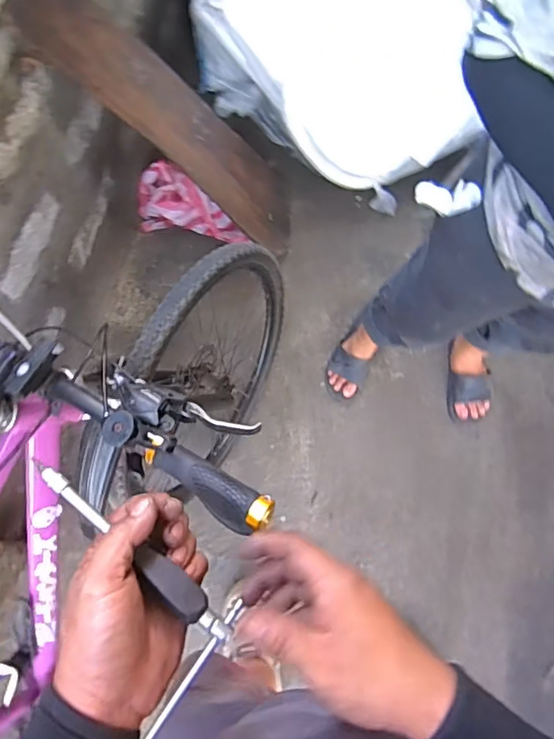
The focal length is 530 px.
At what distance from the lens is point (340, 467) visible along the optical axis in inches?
57.09

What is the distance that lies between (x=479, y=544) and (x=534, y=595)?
6.42 inches

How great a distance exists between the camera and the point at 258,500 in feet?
1.660

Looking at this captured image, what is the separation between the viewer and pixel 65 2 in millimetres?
999

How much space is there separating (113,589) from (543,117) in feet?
1.971

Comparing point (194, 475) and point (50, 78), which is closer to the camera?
point (194, 475)

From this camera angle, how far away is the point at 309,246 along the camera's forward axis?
1569mm

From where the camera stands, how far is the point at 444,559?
4.453ft

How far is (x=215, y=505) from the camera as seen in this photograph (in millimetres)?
503

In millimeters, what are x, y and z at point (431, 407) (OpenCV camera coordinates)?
(425, 96, 1465)

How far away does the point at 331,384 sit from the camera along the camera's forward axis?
148.5 centimetres

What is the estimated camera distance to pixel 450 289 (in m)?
0.825

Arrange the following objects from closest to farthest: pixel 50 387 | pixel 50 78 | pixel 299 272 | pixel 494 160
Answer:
pixel 50 387
pixel 494 160
pixel 50 78
pixel 299 272

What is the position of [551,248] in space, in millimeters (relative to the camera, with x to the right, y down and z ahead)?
(346, -155, 646)

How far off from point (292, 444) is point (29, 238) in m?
0.834

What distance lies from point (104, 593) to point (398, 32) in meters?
1.557

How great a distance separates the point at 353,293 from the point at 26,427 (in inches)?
43.50

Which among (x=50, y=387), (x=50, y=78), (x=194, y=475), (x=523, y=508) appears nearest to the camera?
(x=194, y=475)

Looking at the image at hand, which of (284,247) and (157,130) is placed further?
(284,247)

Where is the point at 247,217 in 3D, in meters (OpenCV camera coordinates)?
(-0.082, -0.425, 1.421)

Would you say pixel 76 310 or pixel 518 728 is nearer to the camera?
pixel 518 728

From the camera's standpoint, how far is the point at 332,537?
54.81 inches

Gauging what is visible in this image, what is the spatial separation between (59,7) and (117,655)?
1152 millimetres
